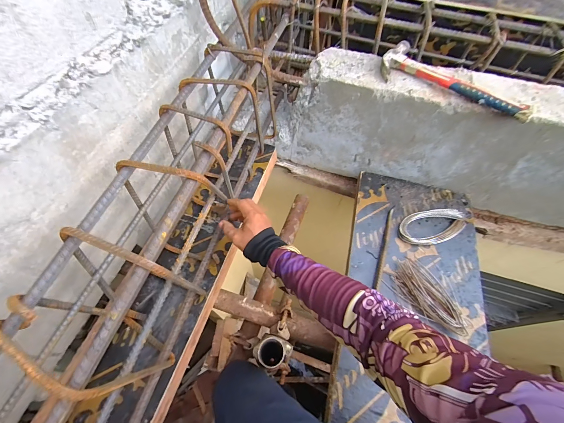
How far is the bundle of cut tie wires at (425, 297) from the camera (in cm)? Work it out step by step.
Opposite edges: (395, 268), (467, 333)
Physical size parallel to the image plane: about 21.1 cm
Apparent size = sqrt((467 - 395)^2 + (333 - 268)^2) = 97 px
Focal length: about 260 px
Distance = focal length * physical size / apparent size = 260 * 21.1 / 97 = 56.6 cm
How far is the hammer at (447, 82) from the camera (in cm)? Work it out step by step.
Opposite edges: (381, 62), (531, 106)
Physical size parallel to the image plane: about 34.5 cm
Apparent size = sqrt((531 - 381)^2 + (106 - 62)^2) = 156 px
Distance = focal length * physical size / apparent size = 260 * 34.5 / 156 = 57.5 cm
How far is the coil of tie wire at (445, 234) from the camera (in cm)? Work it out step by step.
Opposite edges: (398, 231), (471, 219)
Physical size parallel to the image plane: about 18.5 cm
Apparent size = sqrt((471 - 398)^2 + (231 - 219)^2) = 74 px
Distance = focal length * physical size / apparent size = 260 * 18.5 / 74 = 65.0 cm
